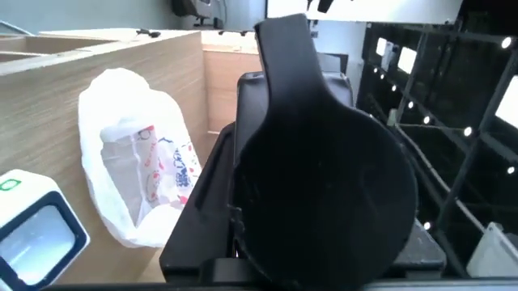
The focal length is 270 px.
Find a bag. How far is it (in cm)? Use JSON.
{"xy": [139, 158], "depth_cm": 53.5}
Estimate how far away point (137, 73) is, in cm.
49.9
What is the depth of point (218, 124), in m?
0.910
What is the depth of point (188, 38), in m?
0.697
